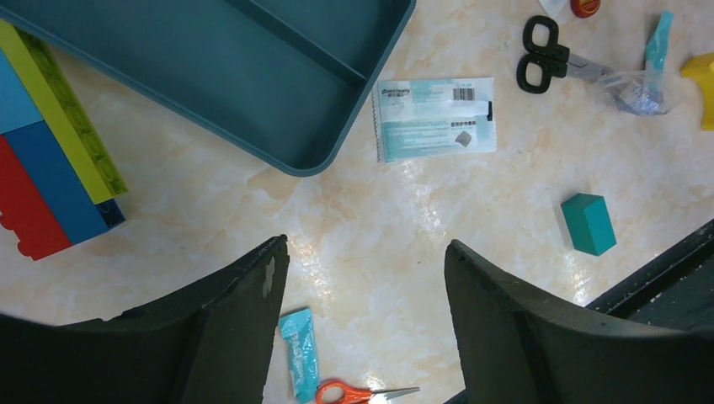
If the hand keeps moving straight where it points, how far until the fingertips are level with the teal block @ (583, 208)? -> 4.6in
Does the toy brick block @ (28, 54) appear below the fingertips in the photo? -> no
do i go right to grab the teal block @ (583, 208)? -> yes
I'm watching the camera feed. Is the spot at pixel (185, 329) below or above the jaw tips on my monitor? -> below
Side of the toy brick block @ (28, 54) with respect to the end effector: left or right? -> left
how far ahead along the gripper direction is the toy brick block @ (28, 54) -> 3.5in
